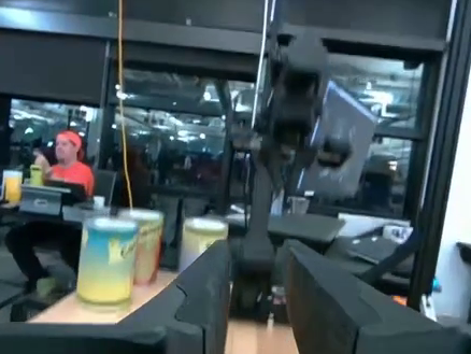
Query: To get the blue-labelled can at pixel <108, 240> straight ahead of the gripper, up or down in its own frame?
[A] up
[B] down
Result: B
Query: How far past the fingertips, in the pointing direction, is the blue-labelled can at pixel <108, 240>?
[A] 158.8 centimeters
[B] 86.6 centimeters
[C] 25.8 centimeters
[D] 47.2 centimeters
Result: C
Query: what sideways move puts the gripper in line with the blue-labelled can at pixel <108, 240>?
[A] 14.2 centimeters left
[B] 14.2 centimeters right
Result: A
